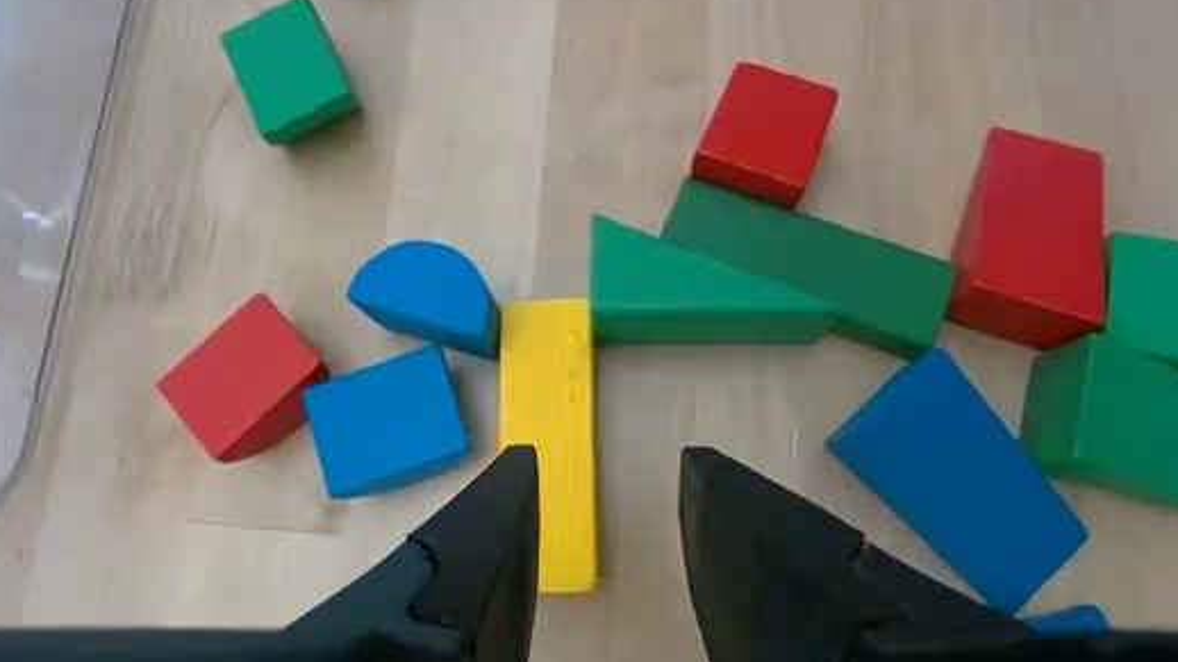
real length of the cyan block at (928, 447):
58 mm
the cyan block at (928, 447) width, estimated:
32 mm
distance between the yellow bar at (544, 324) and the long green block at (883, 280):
87 mm
